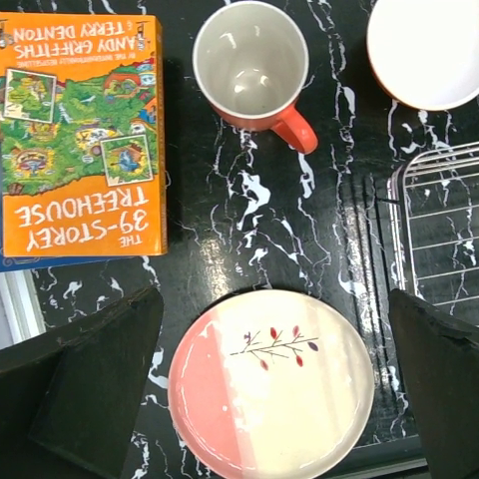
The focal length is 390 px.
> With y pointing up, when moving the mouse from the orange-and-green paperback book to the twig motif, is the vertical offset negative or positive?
Negative
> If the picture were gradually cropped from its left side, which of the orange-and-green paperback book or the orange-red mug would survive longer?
The orange-red mug
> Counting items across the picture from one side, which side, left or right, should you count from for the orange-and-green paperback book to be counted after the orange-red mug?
Right
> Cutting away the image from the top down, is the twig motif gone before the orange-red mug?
No
